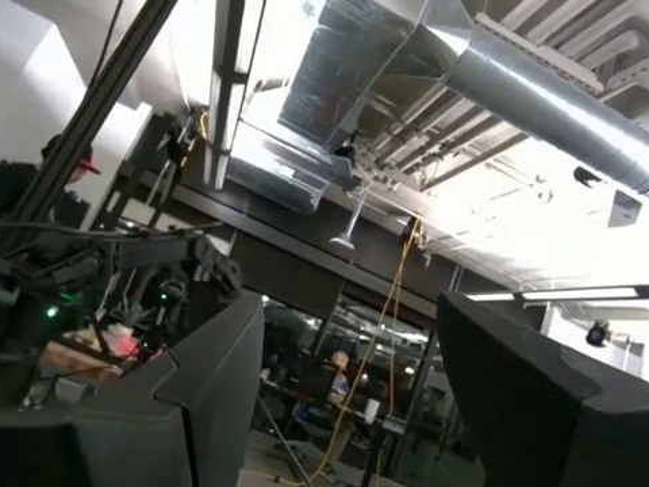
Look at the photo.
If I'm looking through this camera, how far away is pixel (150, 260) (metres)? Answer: about 0.559 metres
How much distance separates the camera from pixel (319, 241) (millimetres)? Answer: about 4717 millimetres
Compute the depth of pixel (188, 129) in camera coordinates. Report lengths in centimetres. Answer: about 399.8 centimetres
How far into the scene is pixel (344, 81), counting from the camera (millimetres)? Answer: about 2539 millimetres
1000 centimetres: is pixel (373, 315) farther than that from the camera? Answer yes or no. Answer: no
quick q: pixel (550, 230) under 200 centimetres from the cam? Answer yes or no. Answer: no
